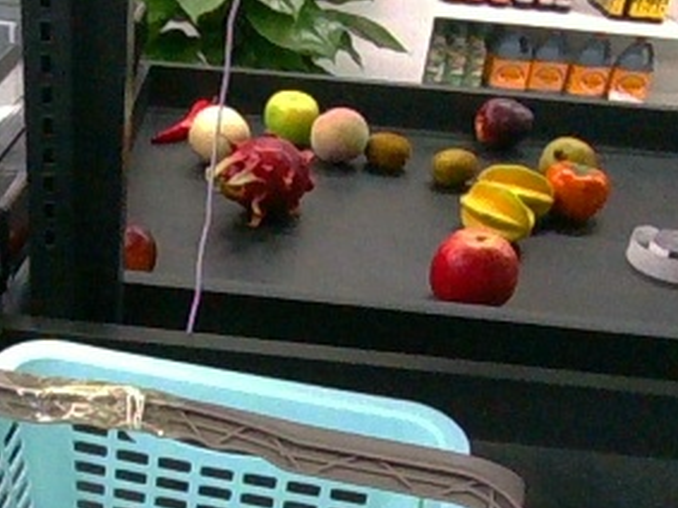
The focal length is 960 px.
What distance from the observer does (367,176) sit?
1.436m

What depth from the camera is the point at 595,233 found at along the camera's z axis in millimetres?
1357

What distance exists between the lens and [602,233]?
135.9 cm

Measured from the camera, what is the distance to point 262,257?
1159 millimetres

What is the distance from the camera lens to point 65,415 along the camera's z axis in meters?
0.340

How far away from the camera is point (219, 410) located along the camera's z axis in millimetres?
343

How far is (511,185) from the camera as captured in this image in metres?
1.339

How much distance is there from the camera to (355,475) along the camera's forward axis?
338mm

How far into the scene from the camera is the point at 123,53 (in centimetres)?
78.8
